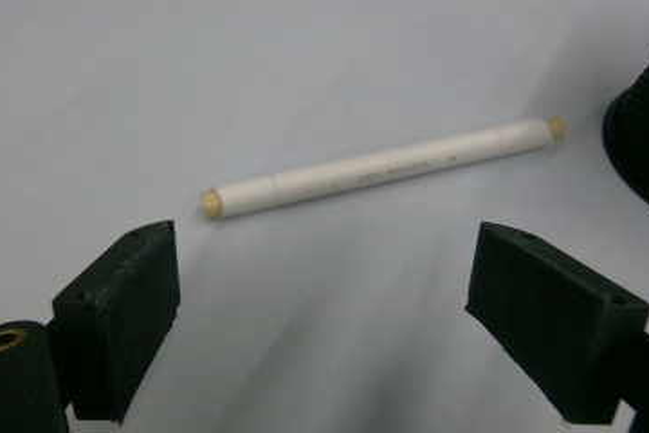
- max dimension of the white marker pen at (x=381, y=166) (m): 0.148
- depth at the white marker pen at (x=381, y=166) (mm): 153
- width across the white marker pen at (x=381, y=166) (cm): 1.2
